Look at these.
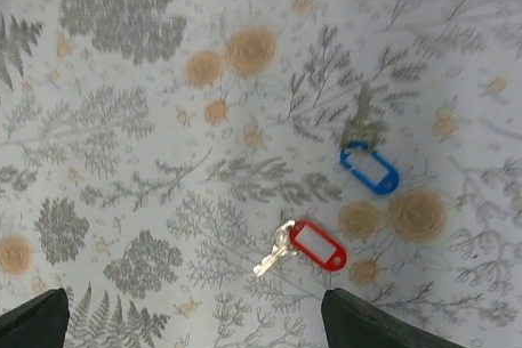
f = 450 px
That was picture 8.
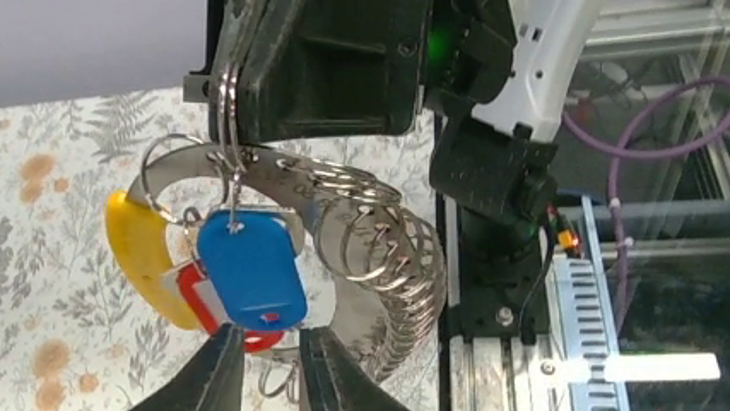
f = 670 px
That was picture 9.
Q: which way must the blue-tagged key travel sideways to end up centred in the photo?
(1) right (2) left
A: (1) right
